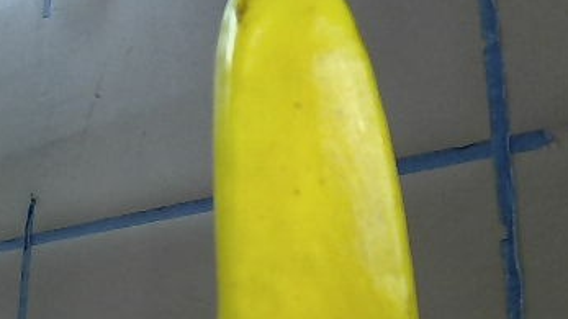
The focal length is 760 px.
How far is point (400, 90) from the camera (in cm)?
43.6
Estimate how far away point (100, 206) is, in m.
0.579
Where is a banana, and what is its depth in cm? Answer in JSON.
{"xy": [318, 305], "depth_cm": 12.3}
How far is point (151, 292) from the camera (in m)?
0.526
